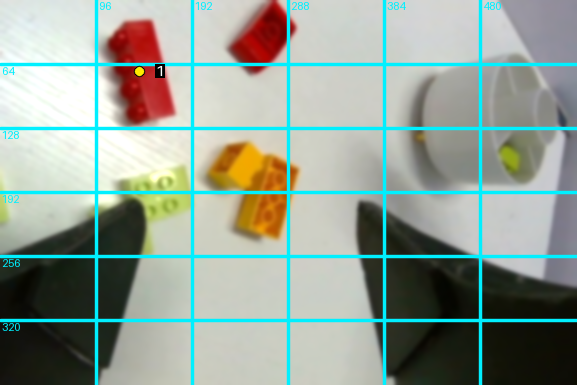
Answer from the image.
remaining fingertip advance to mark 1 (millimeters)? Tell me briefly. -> Roughly 121 millimeters ahead of the tips.
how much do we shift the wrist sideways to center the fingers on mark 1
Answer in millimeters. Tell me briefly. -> Approximately 74 millimeters left.
